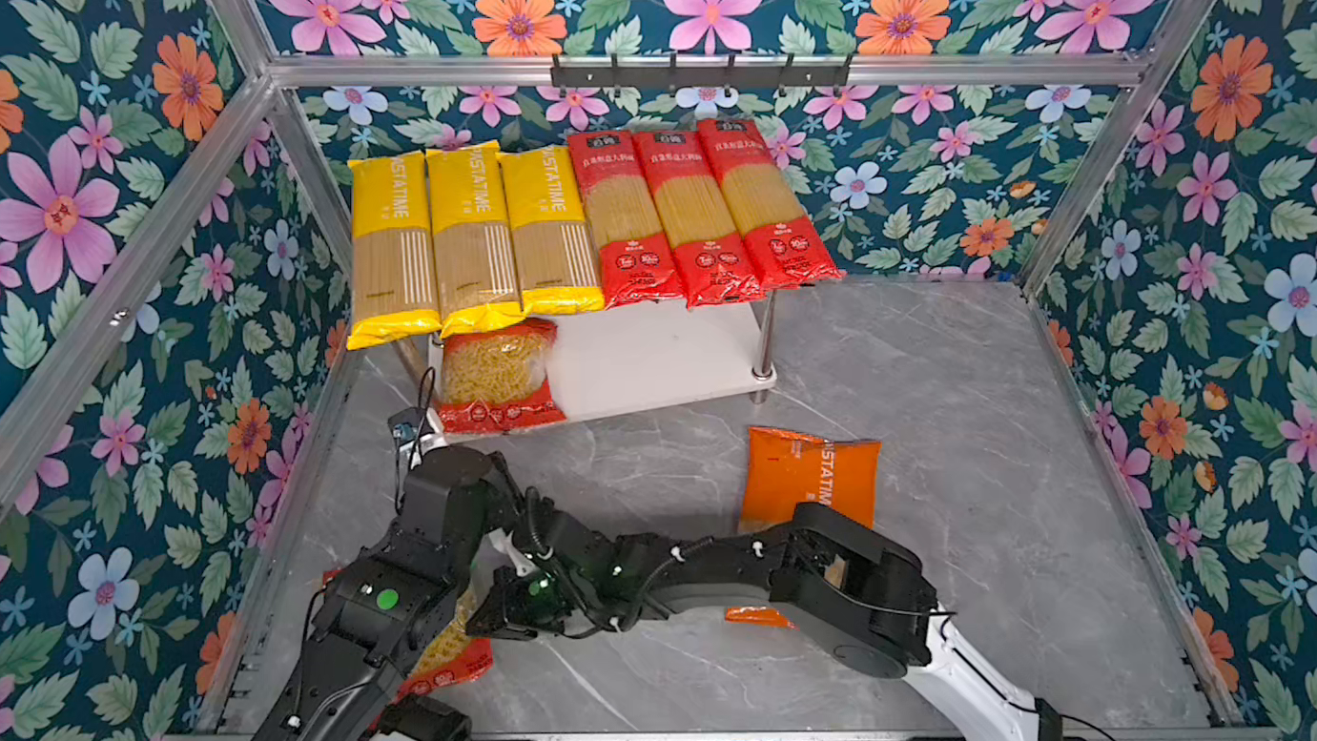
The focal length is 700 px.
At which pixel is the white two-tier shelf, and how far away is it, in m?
(608, 363), 1.024 m
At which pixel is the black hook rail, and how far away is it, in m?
(613, 77), 0.936 m
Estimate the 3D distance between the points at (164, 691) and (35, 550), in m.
0.259
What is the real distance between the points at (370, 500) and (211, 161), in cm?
47.5
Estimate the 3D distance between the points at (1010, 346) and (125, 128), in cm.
122.9
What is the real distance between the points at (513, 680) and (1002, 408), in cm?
79.3
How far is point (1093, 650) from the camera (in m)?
0.848
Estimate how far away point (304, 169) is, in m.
1.060
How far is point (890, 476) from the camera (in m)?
0.990
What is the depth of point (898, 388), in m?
1.094
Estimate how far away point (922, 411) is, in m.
1.065
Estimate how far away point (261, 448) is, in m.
0.996
